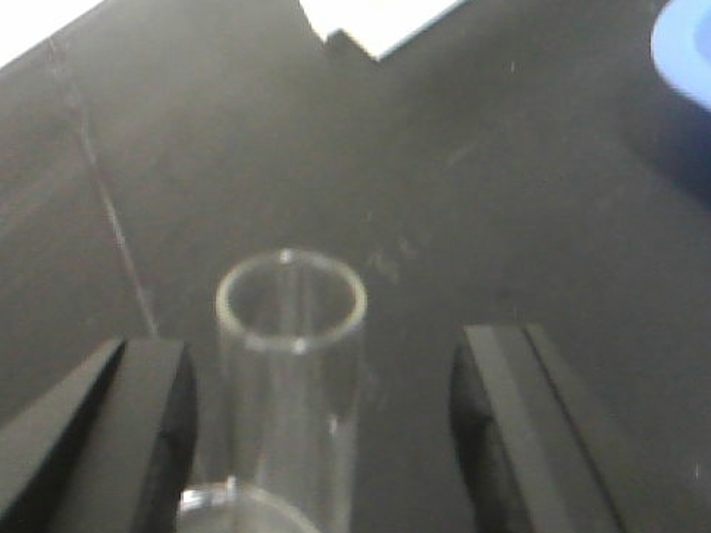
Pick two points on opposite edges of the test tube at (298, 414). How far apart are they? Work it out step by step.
Physical span ~ 2.0 cm
Endpoints: (229, 414), (357, 414)
Span in pixels = 357 - 229 = 128 px
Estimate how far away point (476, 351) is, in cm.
10.3
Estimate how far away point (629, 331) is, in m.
0.233
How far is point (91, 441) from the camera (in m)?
0.087
